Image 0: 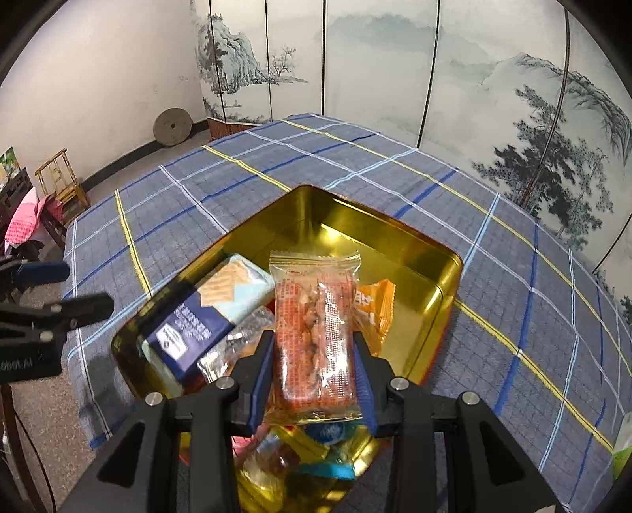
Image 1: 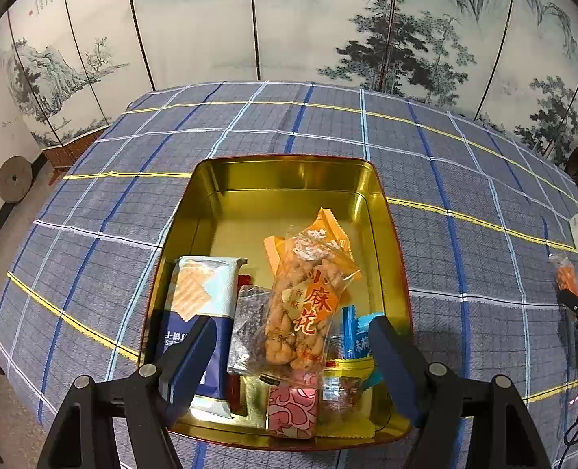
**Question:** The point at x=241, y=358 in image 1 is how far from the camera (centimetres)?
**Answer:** I'd say 14.2 centimeters.

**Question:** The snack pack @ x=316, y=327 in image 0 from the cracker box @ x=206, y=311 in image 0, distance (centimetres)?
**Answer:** Straight line: 9.6 centimeters.

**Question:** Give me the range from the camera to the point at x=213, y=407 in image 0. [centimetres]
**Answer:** Depth: 6.2 centimeters.

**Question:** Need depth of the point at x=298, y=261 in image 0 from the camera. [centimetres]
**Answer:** Somewhere near 13.9 centimeters.

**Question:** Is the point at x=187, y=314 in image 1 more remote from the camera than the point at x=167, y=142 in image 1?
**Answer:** nope

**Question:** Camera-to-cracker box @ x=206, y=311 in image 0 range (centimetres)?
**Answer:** Around 16.6 centimeters.

